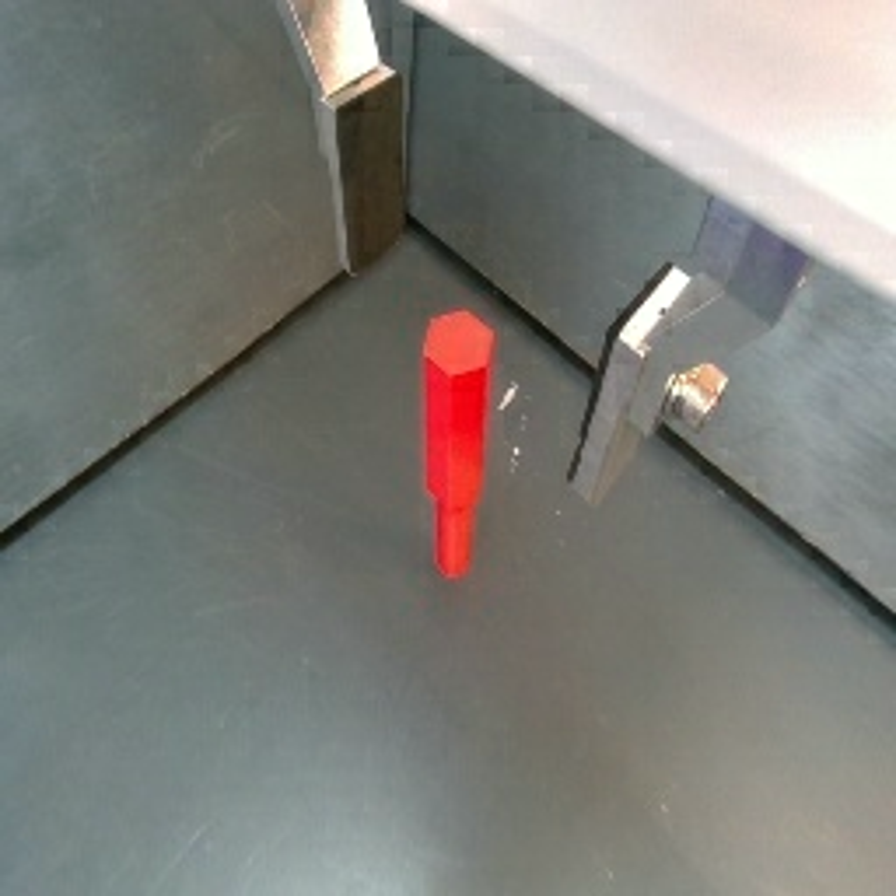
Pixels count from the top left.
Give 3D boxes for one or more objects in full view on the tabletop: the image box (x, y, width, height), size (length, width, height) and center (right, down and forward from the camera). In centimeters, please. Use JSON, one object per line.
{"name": "red hexagonal peg", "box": [424, 312, 70, 266], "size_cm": [2.2, 1.9, 10.0], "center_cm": [0.2, 0.8, 20.9]}

